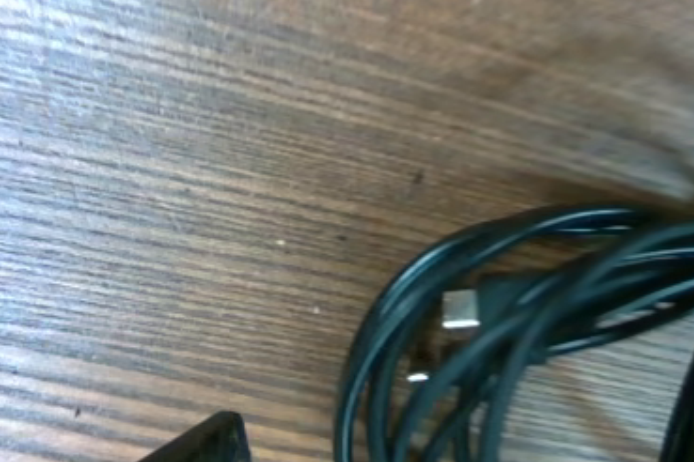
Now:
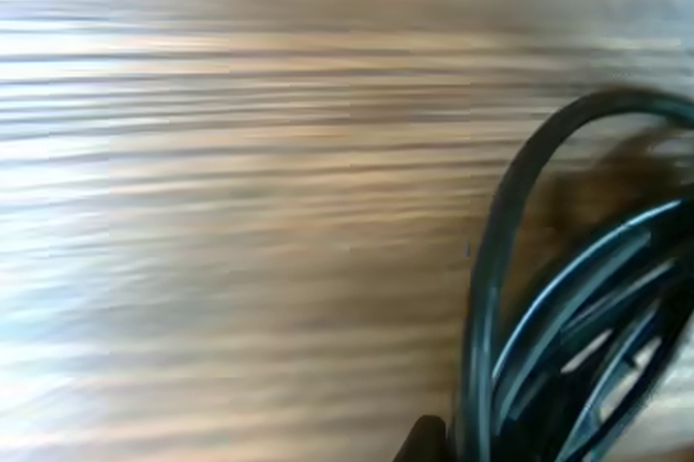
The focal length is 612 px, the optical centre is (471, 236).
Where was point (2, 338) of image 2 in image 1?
[106, 369]
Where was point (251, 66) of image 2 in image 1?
[355, 223]
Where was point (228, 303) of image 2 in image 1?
[279, 383]
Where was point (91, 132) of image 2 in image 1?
[233, 240]
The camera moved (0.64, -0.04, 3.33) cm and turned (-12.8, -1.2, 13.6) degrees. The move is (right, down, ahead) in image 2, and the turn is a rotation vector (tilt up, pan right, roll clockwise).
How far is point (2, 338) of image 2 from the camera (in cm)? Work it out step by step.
In image 1: (106, 369)
Lens distortion: small
Corrected for the turn = (106, 369) rotated by (12.8, 1.2, -13.6) degrees = (160, 307)
Parallax in x = 160 - 2 = 158 px
Pixels from centre = 160 - 471 = -311 px
Depth = (focal length · move right - pixels from centre · move ahead) / parallax = (612 · 0.64 - (-311) · 3.33) / 158 = (391.68 - (-1035.63)) / 158 = 1427.31 / 158 = 9.0 cm
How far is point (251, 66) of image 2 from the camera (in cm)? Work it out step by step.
In image 1: (355, 223)
Lens distortion: small
Corrected for the turn = (355, 223) rotated by (12.8, 1.2, -13.6) degrees = (349, 112)
Parallax in x = 349 - 251 = 98 px
Pixels from centre = 349 - 471 = -122 px
Depth = (focal length · move right - pixels from centre · move ahead) / parallax = (612 · 0.64 - (-122) · 3.33) / 98 = (391.68 - (-406.26)) / 98 = 797.94 / 98 = 8.1 cm
